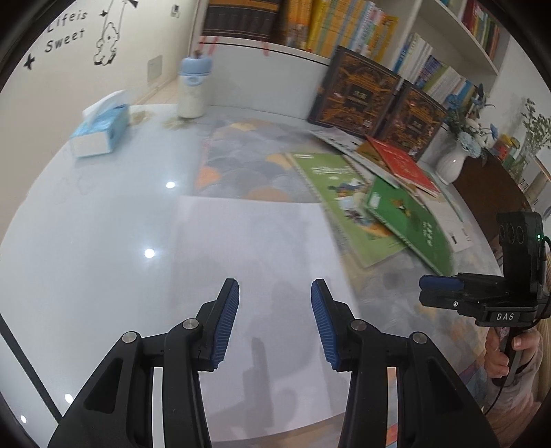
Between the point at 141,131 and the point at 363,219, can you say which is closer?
the point at 363,219

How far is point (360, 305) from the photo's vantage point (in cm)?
21.1

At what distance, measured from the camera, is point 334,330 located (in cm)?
7.5

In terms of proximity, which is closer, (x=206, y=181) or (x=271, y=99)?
(x=206, y=181)

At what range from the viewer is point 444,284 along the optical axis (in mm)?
176

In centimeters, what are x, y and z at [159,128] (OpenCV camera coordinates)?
(-23.3, -20.8, 35.0)

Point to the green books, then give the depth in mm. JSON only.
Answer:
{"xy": [406, 221], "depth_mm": 308}

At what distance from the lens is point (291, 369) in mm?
147

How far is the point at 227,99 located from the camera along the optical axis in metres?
0.454

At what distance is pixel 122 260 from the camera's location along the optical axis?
0.179 m

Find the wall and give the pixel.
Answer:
(86, 41)

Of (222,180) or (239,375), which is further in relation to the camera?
(222,180)

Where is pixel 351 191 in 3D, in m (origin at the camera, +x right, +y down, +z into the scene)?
(0.127, -0.063, 0.326)

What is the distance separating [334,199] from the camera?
0.300 meters

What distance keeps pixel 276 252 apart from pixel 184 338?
0.503ft

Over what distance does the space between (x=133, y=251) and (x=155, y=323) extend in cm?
8.4

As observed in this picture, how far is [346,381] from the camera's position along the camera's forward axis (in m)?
0.146

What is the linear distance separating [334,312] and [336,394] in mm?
122

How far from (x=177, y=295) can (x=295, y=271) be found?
115 millimetres
